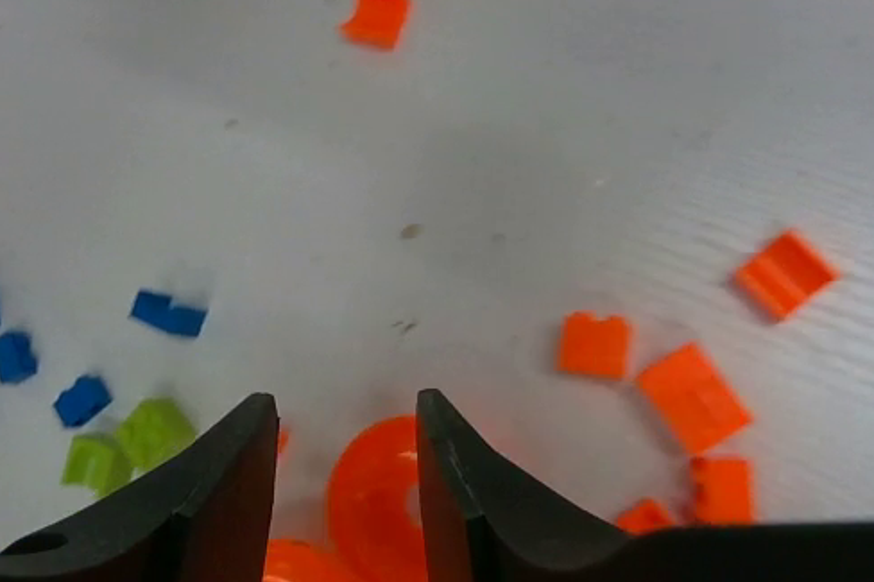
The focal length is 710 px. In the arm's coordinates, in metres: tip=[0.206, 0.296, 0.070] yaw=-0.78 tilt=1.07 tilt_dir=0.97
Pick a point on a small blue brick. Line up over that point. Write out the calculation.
Small blue brick: pixel (15, 359)
Going straight down, the gripper lands at: (392, 410)
Gap right in the picture: about -0.134 m
Gap up in the picture: about 0.020 m
Picture right, in the arm's axes = (cos(yaw), sin(yaw)) = (cos(-0.78), sin(-0.78)) = (0.711, -0.703)
Picture up, in the arm's axes = (-sin(yaw), cos(yaw)) = (0.703, 0.711)
Move = gap right * picture right + gap up * picture up = -0.134 * (0.711, -0.703) + 0.020 * (0.703, 0.711) = (-0.081, 0.108) m
Target = tip + move = (0.206, 0.296) + (-0.081, 0.108) = (0.125, 0.404) m
Length of the move = sqrt((-0.081)^2 + 0.108^2) = 0.135 m
Lined up already (within 0.02 m)? 0.135 >= 0.02, so no
